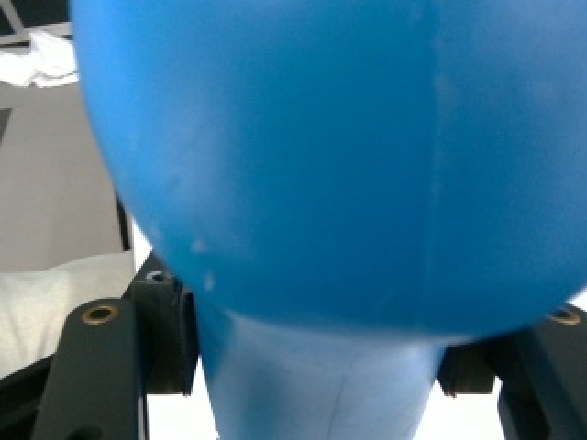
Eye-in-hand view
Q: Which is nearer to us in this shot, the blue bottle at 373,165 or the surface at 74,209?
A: blue bottle at 373,165
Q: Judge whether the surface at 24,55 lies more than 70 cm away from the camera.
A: Yes
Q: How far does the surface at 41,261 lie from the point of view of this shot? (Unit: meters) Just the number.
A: 1.020
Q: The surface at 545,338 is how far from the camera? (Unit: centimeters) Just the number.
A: 6.7
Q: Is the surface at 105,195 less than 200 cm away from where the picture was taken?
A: Yes
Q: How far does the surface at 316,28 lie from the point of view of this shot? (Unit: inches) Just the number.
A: 1.5
